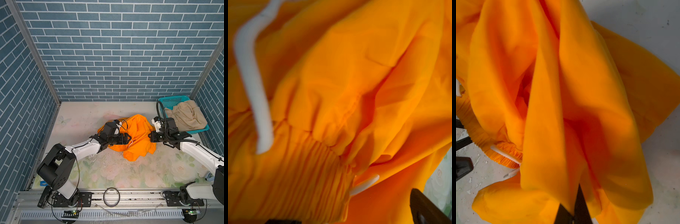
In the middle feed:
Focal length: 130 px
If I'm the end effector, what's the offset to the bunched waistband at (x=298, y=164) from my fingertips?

left 1.5 inches / up 1.0 inches / forward 0.1 inches

